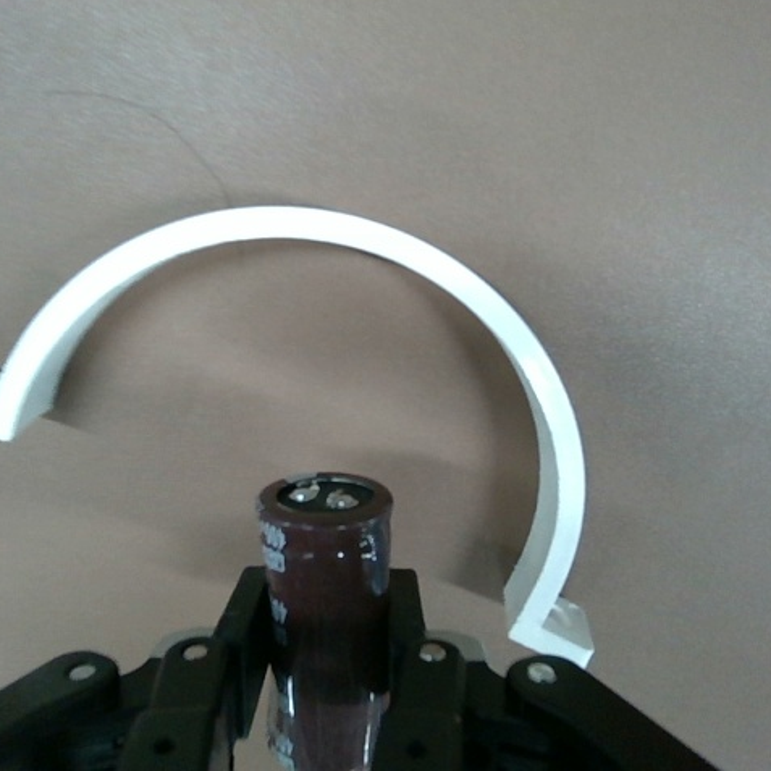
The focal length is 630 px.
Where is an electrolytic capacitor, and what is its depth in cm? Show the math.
Position in the image: (325, 553)
Edge pixels: (273, 621), (388, 621)
Apparent span = 388 - 273 = 115 px
Real span ≈ 2.4 cm
Distance = focal length · real span / apparent span = 630 · 2.4 / 115 = 13.1 cm
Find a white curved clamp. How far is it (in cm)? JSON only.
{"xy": [337, 228], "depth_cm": 14.8}
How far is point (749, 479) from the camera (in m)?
0.192
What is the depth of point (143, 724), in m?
0.090
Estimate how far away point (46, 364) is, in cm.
16.3
